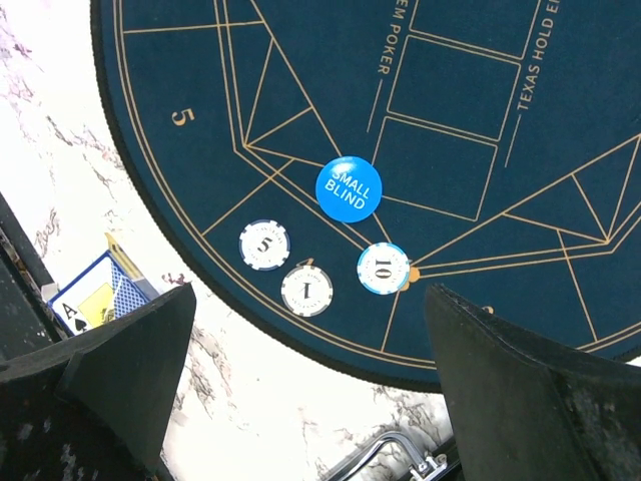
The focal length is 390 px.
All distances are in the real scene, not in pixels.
| direct distance the spot at 435,109–the spot at 175,128 | 0.200 metres |
| the spot at 175,128 camera distance | 0.304 metres |
| the spot at 503,190 camera distance | 0.300 metres |
| Euclidean distance the spot at 503,190 to the spot at 73,122 | 0.343 metres |
| 3D distance between the spot at 432,362 and the spot at 400,396 | 0.039 metres |
